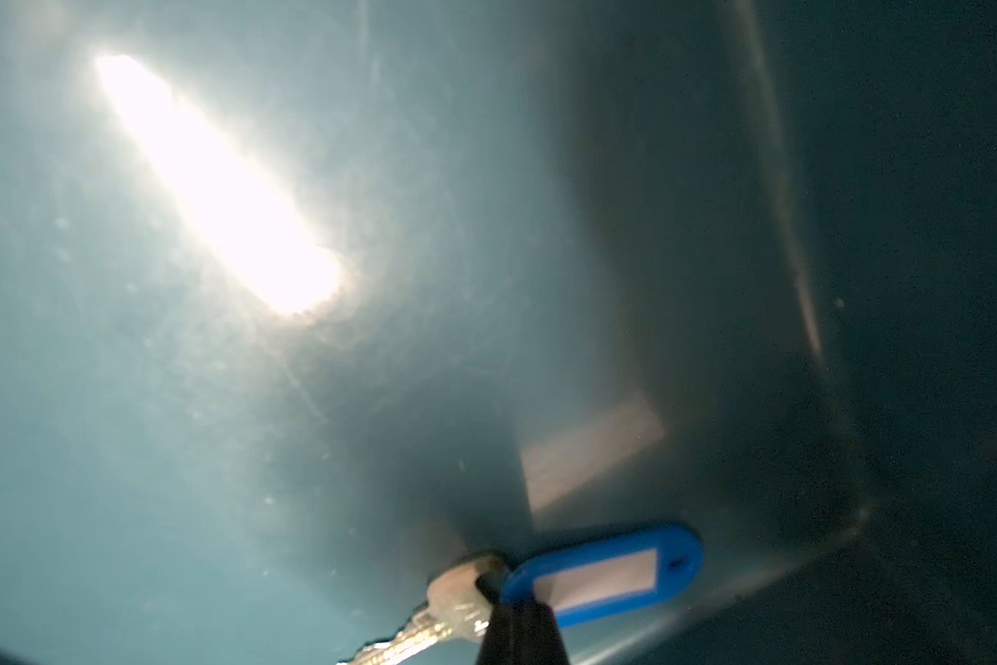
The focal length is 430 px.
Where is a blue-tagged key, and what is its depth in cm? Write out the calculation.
Location: (611, 576)
Edges: (504, 602), (702, 554)
Size in the image = sqrt((702 - 504)^2 + (602 - 554)^2) = 204 px
Actual size: about 4.6 cm
Distance = focal length * actual size / size in the image = 430 * 4.6 / 204 = 9.7 cm
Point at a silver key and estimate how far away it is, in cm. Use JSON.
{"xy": [453, 616], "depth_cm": 9.7}
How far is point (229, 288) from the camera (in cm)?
6.5
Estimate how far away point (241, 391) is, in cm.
7.3
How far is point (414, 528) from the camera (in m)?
0.09
